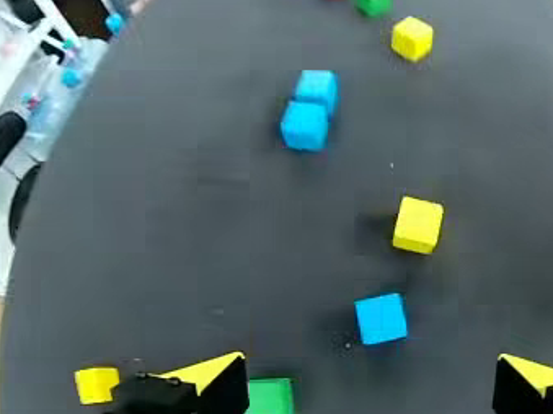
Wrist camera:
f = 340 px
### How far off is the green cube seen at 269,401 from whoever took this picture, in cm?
Roughly 20.6 centimeters

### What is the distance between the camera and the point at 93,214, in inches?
Roughly 13.5 inches

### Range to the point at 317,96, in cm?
Roughly 28.8 centimeters

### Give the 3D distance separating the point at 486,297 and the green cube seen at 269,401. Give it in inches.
Roughly 7.1 inches

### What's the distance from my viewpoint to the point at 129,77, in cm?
Roughly 41.9 centimeters

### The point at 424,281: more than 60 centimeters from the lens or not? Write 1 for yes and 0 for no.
0

